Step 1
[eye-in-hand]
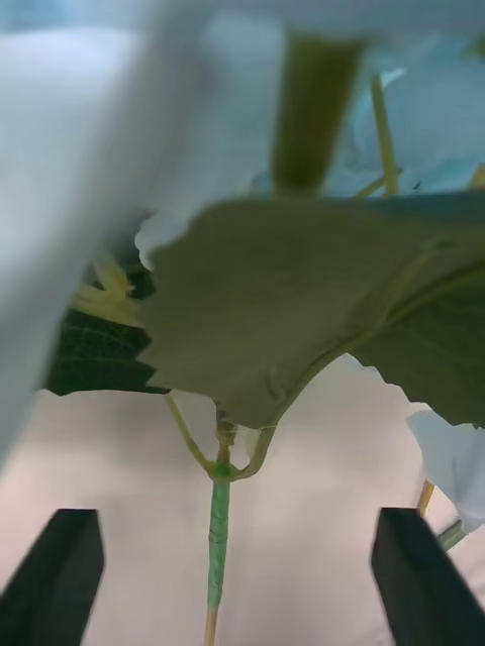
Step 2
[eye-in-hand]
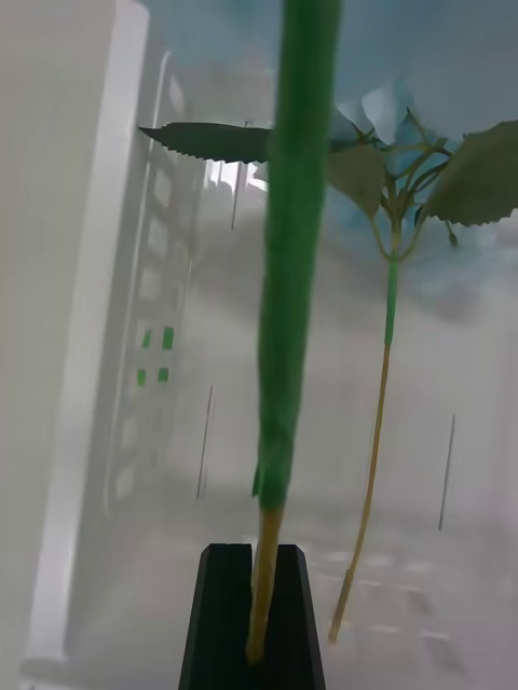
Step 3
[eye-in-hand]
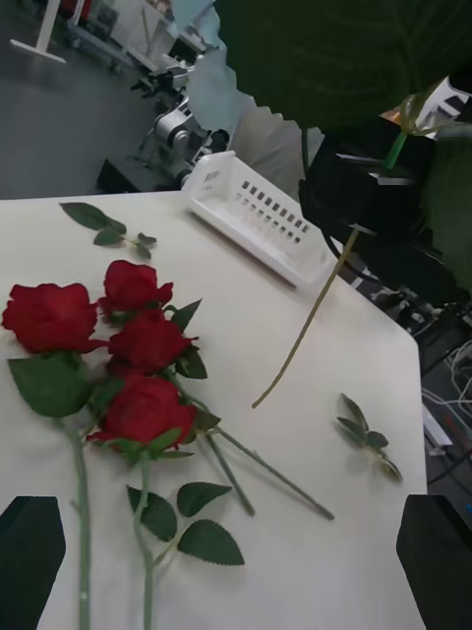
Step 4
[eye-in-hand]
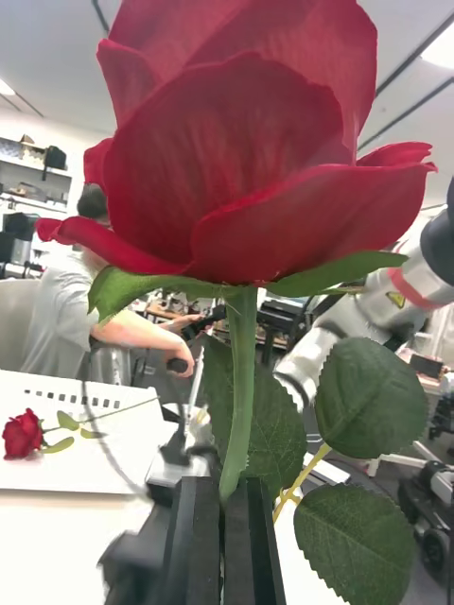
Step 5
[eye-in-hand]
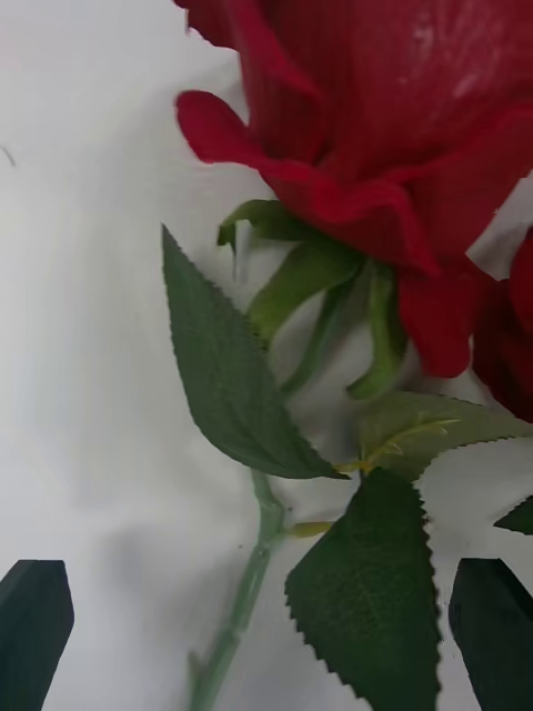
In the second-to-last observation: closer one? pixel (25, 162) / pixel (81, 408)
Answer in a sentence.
Of pixel (81, 408) and pixel (25, 162), the one nearer the lens is pixel (81, 408).
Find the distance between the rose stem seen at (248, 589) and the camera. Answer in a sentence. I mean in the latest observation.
The camera sees the rose stem seen at (248, 589) at a depth of 132 mm.
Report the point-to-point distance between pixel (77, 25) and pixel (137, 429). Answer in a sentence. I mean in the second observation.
The straight-line distance between pixel (77, 25) and pixel (137, 429) is 286 mm.
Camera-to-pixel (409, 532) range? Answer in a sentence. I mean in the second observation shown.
Along the camera's viewing axis, pixel (409, 532) is 274 mm out.
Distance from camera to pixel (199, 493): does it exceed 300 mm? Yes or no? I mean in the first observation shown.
no
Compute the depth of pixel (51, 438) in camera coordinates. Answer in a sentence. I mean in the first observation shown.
Looking through the camera, pixel (51, 438) is about 120 mm away.
